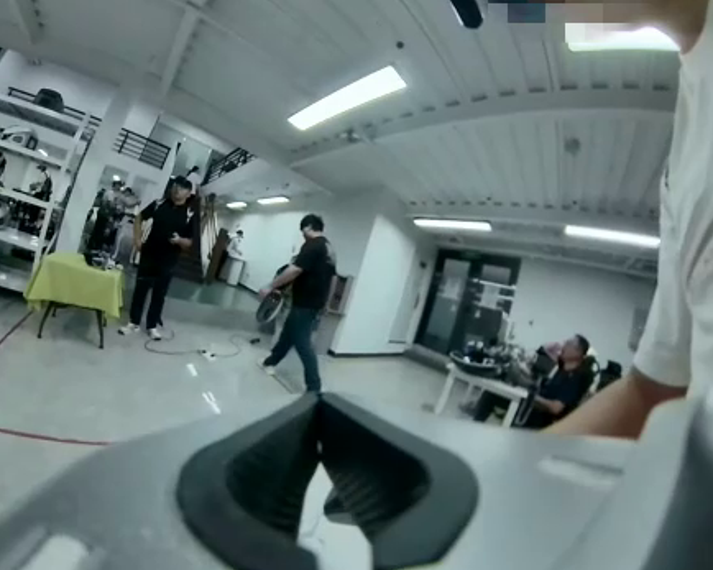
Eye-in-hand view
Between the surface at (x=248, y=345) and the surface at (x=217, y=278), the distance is 3.1 meters.
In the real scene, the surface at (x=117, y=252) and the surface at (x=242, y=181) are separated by 3.1 meters, point to point.
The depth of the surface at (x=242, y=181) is 4.7 meters.
